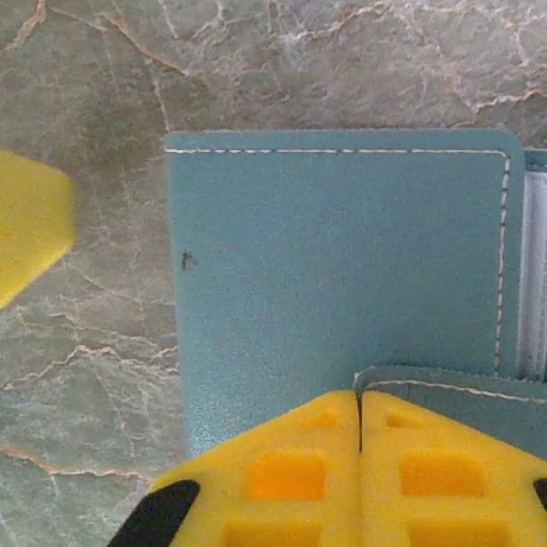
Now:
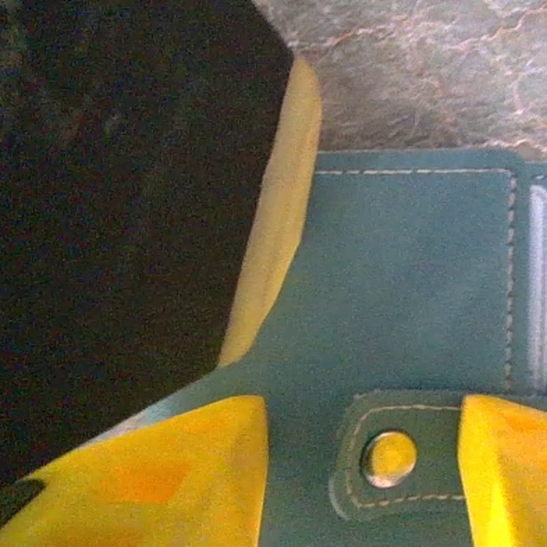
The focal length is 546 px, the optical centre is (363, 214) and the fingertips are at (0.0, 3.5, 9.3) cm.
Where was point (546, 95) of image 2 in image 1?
out of view
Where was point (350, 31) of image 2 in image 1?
[350, 13]
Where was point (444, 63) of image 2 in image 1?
[443, 27]
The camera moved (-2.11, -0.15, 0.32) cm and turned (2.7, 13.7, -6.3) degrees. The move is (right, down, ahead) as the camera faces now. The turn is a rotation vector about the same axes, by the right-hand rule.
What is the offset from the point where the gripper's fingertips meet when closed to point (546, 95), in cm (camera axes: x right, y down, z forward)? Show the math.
In image 1: out of view, so can't triangulate
Estimated depth ≈ 9.9 cm
Right of the camera = (x - centre x) · depth / focal length = (546 - 363) · 9.9 / 546 = 3.3 cm
Down from the camera = (y - centre y) · depth / focal length = (95 - 214) · 9.9 / 546 = -2.2 cm
Offset = (right, down, depth) - fingertips = (3.3, -2.2, 9.9) - (0.0, 3.5, 9.3) = (3.3, -5.7, 0.6) cm
Between the fingers? no
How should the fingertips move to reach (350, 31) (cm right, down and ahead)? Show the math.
In image 1: (350, 13)
Lens distortion: small
Without the rotation = (350, 13) rotated by (-2.7, -13.7, 6.3) degrees = (239, 29)
Parallax in x = 239 - 350 = -111 px
Pixels from centre = 239 - 363 = -124 px
Depth = (focal length · move right - pixels from centre · move ahead) / parallax = (546 · (-2.11) - (-124) · 0.32) / (-111) = (-1152.06 - (-39.68)) / (-111) = -1112.38 / (-111) = 10.0 cm
Right of the camera = (x - centre x) · depth / focal length = (350 - 363) · 10.0 / 546 = -0.2 cm
Down from the camera = (y - centre y) · depth / focal length = (31 - 214) · 10.0 / 546 = -3.4 cm
Offset = (right, down, depth) - fingertips = (-0.2, -3.4, 10.0) - (0.0, 3.5, 9.3) = (-0.2, -6.9, 0.7) cm
Between the fingers? no
